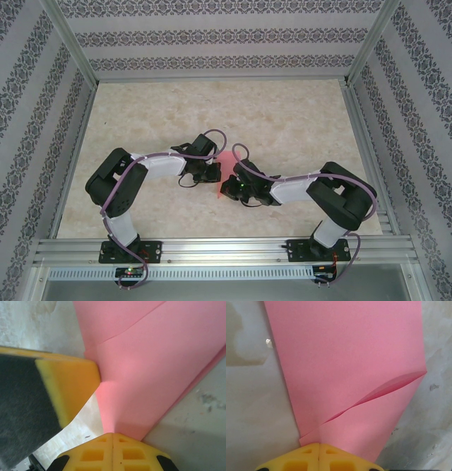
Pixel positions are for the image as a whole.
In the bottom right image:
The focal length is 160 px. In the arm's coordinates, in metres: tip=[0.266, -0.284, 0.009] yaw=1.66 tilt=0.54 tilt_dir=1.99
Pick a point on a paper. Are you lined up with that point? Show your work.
Paper: pixel (345, 353)
Spot straight below the gripper: (318, 450)
Offset right in the image ~ 0.015 m
Offset up in the image ~ 0.055 m
Image right, in the arm's axes = (cos(yaw), sin(yaw)) = (cos(1.66), sin(1.66)) = (-0.089, 0.996)
Image up, in the arm's axes = (-sin(yaw), cos(yaw)) = (-0.996, -0.089)
Move = offset right * image right + offset up * image up = 0.015 * (-0.089, 0.996) + 0.055 * (-0.996, -0.089) = (-0.056, 0.010) m
New position = tip + move = (0.266, -0.284) + (-0.056, 0.010) = (0.210, -0.274) m
Distance to move = sqrt((-0.056)**2 + 0.010**2) = 0.057 m
Lined up (within 0.02 m)? 0.057 >= 0.02, so no
